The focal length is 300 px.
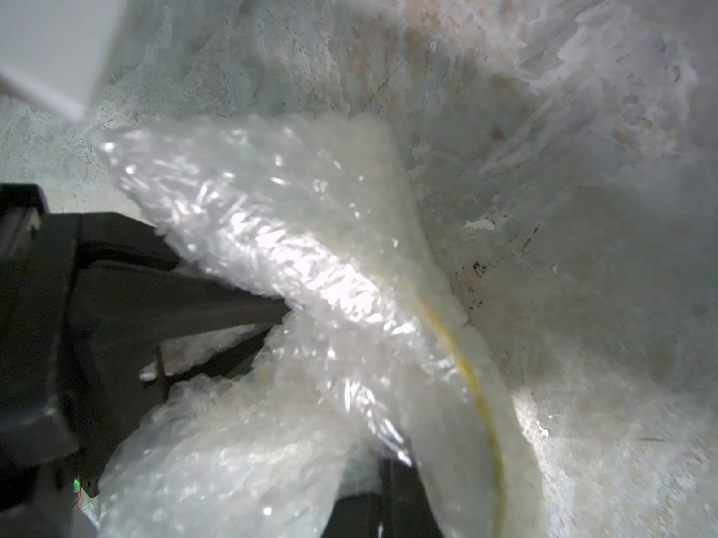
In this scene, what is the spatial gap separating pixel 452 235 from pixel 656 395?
8.9cm

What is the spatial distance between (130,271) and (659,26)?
0.559 feet

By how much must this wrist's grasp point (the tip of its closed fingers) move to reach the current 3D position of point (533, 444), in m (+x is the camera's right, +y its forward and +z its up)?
(0.066, 0.026, -0.017)

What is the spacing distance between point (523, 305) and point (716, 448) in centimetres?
7.3

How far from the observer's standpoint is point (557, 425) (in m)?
0.117

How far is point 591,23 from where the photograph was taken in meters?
0.097

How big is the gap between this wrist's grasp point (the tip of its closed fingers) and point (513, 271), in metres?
0.077

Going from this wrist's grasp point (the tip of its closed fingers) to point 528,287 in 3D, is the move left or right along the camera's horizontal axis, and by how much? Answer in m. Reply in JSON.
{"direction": "right", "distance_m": 0.061}

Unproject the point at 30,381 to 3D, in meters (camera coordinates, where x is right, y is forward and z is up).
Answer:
(-0.065, 0.064, -0.021)

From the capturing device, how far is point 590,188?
103mm

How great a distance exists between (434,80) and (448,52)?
10 millimetres

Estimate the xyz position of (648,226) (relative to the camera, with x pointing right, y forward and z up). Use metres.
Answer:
(0.098, 0.097, 0.013)

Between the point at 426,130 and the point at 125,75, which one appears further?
the point at 125,75

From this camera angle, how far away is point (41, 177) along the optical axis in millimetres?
291

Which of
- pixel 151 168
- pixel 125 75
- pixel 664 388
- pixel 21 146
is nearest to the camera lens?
pixel 151 168

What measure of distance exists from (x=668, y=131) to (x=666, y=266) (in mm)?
41

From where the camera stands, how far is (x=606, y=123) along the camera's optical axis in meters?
0.099

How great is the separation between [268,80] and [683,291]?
0.193 meters

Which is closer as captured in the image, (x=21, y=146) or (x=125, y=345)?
(x=125, y=345)

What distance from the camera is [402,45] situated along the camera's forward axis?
12.5 cm

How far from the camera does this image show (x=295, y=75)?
150 millimetres

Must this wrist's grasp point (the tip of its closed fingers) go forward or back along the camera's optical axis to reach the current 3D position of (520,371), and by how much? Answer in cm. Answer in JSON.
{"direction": "forward", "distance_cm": 2.5}

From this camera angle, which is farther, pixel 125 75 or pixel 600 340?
pixel 125 75

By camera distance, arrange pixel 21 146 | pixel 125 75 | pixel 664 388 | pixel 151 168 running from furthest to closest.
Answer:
pixel 21 146, pixel 125 75, pixel 664 388, pixel 151 168

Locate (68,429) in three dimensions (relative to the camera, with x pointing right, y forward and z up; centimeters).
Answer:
(-6.4, 7.1, -3.3)

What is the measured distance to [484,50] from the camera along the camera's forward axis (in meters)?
0.112

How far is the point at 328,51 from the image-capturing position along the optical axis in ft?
0.460
